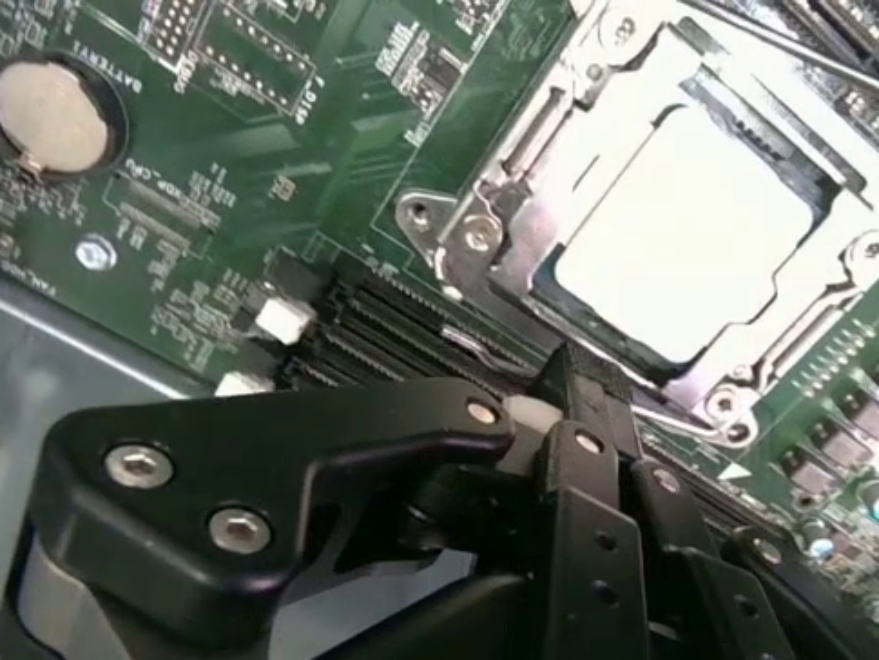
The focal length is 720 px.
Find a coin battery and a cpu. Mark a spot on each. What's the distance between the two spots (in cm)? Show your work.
Coin battery: at (51, 111), depth ~ 13.5 cm
Cpu: at (684, 229), depth ~ 14.9 cm
Offset in the image plane ~ 12.4 cm
Depth offset = 14.9 - 13.5 = 1.4 cm
Distance = sqrt(offset in the image plane**2 + depth offset**2) = sqrt(12.4**2 + 1.4**2) = 12.5 cm
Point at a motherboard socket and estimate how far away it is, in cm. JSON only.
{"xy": [495, 200], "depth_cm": 14.7}
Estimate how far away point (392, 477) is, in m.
0.10
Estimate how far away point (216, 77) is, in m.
0.14
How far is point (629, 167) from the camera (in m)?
0.14
